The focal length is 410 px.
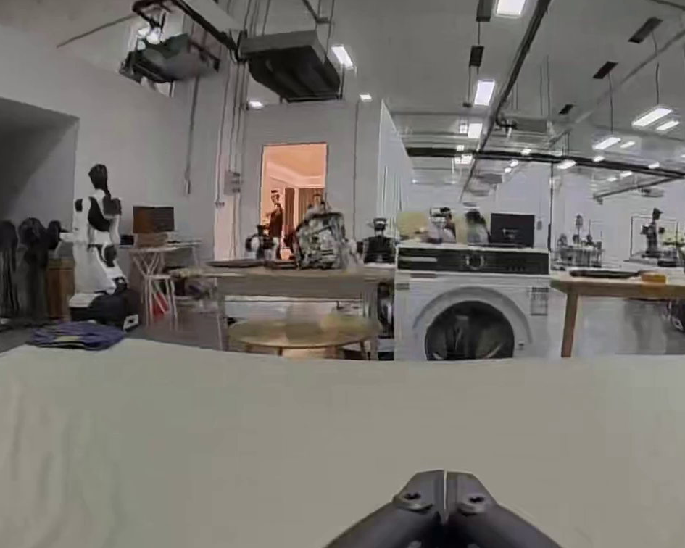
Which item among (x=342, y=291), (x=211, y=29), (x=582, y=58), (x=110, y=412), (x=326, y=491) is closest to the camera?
(x=326, y=491)

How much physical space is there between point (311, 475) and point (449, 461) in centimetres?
19.7

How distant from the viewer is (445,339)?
5.085ft

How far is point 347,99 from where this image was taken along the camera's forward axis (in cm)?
646.2

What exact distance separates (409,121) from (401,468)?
8717 mm

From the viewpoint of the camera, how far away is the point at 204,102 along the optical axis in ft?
20.235

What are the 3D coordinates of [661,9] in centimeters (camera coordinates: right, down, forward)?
(487.4, -458.8, 443.2)

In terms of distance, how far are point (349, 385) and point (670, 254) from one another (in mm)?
6498

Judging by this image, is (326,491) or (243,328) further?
(243,328)

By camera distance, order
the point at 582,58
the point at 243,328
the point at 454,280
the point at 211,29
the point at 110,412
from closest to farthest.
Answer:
the point at 110,412, the point at 454,280, the point at 243,328, the point at 211,29, the point at 582,58

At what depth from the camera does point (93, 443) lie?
0.569m

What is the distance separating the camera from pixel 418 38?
23.633 ft

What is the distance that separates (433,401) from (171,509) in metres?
0.512

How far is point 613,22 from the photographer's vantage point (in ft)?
17.429

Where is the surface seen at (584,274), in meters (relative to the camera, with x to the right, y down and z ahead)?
(0.990, -0.006, 1.495)

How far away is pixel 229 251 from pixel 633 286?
6085mm

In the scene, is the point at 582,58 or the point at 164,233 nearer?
the point at 164,233

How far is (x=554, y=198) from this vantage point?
723.7 cm

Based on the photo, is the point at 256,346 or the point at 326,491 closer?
the point at 326,491

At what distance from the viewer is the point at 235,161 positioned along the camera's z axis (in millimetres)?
6637

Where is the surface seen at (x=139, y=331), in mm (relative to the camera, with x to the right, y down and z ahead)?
(-2008, 523, 3775)

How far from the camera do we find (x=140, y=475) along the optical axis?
50.2 cm

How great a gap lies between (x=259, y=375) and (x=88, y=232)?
348.5 centimetres
